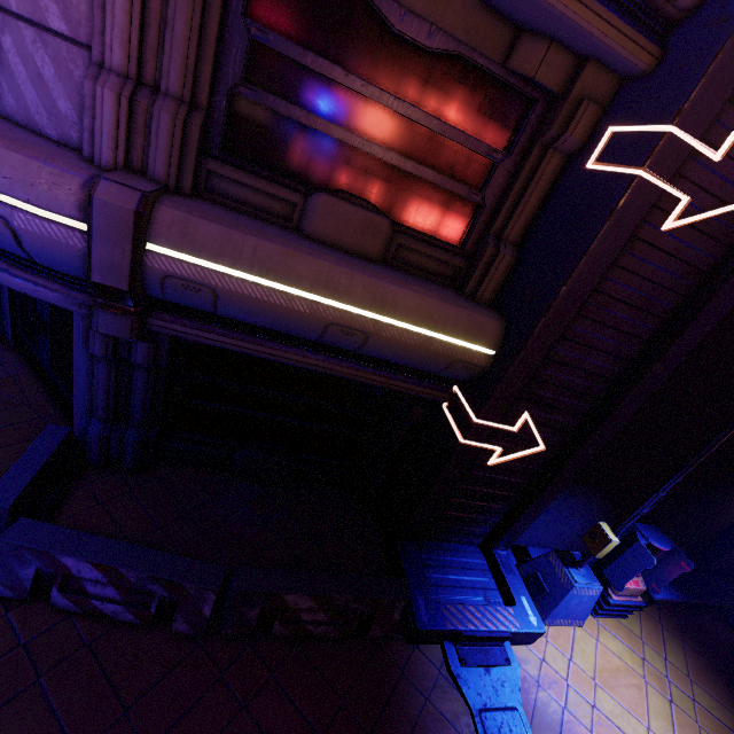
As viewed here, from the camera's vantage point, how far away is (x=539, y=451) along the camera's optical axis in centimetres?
625

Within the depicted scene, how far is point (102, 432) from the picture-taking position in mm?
5816

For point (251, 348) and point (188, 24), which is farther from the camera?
point (251, 348)

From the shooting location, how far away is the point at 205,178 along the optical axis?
4.47 m

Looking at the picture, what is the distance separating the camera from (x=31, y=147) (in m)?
3.65

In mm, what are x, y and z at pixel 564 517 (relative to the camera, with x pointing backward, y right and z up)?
(-7840, 4226, -3222)

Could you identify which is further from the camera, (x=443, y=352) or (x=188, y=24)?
(x=443, y=352)

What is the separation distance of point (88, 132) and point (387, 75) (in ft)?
11.1

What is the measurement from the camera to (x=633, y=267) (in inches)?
183

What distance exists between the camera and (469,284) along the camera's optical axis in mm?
5449

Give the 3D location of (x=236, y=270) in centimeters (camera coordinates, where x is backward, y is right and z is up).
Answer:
(-414, -147, 109)

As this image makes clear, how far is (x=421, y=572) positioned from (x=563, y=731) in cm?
286

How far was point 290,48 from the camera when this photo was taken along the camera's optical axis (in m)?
4.08

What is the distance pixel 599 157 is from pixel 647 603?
8.90 metres

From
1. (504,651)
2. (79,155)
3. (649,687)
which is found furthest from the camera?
(649,687)

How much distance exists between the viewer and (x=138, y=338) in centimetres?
451

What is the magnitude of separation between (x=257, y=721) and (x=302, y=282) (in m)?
5.18

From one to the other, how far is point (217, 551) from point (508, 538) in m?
5.34

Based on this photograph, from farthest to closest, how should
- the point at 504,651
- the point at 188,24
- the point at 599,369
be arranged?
the point at 504,651 → the point at 599,369 → the point at 188,24

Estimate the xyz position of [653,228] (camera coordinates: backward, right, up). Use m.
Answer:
(-4.40, 3.43, 1.66)

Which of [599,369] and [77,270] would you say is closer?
[77,270]

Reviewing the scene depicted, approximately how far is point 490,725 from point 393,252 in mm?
6754

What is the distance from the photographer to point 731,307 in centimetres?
544
